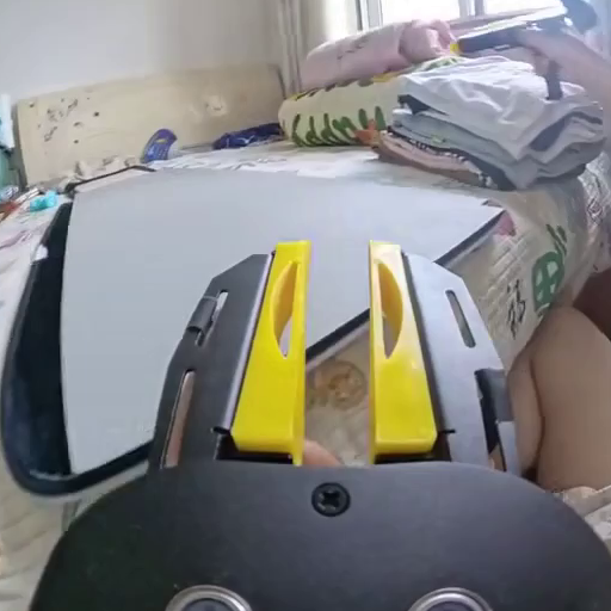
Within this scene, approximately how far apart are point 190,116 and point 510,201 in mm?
4507

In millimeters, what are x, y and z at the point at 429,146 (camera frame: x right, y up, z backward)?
(524, 664, -1251)

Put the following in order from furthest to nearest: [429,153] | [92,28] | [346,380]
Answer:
[92,28]
[429,153]
[346,380]

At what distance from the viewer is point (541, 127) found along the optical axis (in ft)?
2.84

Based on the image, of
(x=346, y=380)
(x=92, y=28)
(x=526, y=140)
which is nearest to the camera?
(x=346, y=380)

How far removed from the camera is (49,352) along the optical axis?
43.9 cm

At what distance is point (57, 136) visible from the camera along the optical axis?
10.492 feet

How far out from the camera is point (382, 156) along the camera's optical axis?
1.59 meters

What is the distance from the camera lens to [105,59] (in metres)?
3.18

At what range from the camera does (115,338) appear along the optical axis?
46.2 cm

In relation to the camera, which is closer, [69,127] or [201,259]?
[201,259]

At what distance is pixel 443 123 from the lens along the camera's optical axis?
45.55 inches

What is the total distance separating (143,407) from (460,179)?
4.039 ft

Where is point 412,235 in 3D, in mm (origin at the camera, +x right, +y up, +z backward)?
(210, 133, -628)

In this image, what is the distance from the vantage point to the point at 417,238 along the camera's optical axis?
61.6 cm

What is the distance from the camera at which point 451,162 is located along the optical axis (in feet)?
3.72

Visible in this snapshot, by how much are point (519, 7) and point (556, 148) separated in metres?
2.61

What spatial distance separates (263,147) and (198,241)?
9.880ft

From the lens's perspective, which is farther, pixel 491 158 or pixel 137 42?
pixel 137 42

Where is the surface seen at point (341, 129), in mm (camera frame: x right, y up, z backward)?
(273, 1370, -2383)

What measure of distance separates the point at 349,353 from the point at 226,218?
0.59 meters

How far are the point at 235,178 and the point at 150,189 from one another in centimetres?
59.9
